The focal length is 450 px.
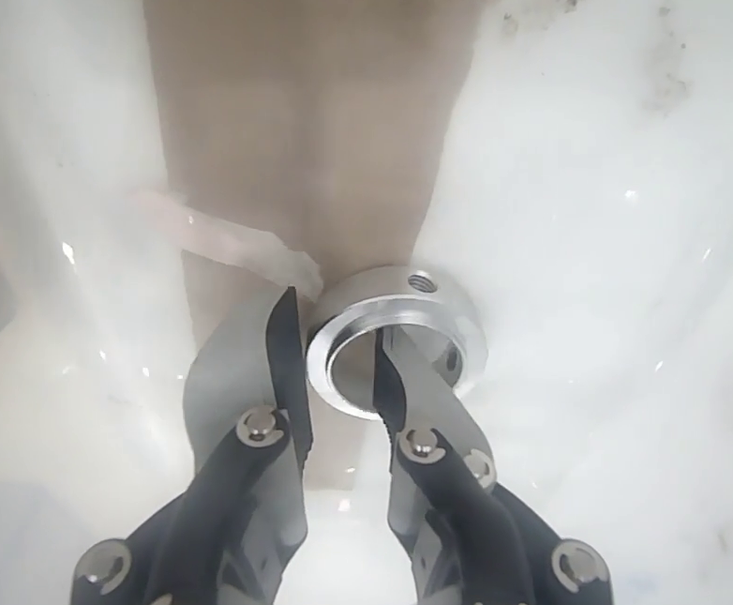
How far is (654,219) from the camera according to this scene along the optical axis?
0.364 ft

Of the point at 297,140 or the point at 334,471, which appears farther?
the point at 334,471

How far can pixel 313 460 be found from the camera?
0.177 meters

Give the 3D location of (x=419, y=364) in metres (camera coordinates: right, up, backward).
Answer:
(0.014, -0.016, -0.116)

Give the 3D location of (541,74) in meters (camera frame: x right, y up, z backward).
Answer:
(0.035, 0.045, -0.092)

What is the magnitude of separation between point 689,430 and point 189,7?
196 millimetres

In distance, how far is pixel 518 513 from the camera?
0.081m

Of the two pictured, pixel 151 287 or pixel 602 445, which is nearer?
pixel 151 287

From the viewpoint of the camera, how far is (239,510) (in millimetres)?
74

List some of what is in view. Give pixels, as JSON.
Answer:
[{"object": "silver ring", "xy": [392, 302]}]

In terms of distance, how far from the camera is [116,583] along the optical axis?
64 mm

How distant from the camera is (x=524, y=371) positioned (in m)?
0.144

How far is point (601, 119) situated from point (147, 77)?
9.5 centimetres

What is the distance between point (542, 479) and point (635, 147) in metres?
0.135

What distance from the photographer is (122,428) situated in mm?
166

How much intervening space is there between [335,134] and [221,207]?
33 mm

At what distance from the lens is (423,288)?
0.394 feet

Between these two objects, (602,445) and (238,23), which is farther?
(602,445)
